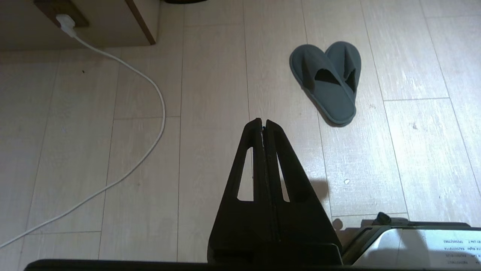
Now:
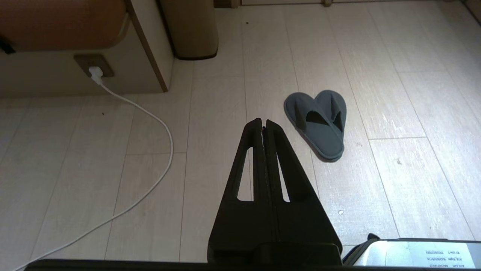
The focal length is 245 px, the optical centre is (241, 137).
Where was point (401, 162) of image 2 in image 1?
[417, 127]
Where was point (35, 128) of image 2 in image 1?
[8, 89]
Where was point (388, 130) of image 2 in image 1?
[407, 89]
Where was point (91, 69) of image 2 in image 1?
[59, 17]
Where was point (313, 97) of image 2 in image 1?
[324, 50]
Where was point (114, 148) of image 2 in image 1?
[100, 112]
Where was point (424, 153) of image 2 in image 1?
[444, 116]
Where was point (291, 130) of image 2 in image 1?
[297, 89]
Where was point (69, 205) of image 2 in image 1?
[58, 175]
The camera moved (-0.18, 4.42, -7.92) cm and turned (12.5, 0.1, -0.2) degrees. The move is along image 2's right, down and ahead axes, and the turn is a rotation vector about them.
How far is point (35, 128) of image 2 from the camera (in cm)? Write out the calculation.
Match in image 1: (8, 89)
Lens distortion: too large to triangulate
Depth ≈ 82.8 cm
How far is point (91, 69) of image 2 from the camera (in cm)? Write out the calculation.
Match in image 1: (59, 17)
Lens distortion: small
Without the rotation = (59, 17) rotated by (-12.5, -0.1, 0.2) degrees = (73, 77)
Shift in x = 73 - 91 = -18 px
Pixels from centre = 73 - 241 = -168 px
Depth = (focal length * move right - pixels from centre * move ahead) / shift = (245 * (-0.18) - (-168) * (-7.92)) / (-18) = (-44.1 - 1330.56) / (-18) = -1374.66 / (-18) = 76.4 cm
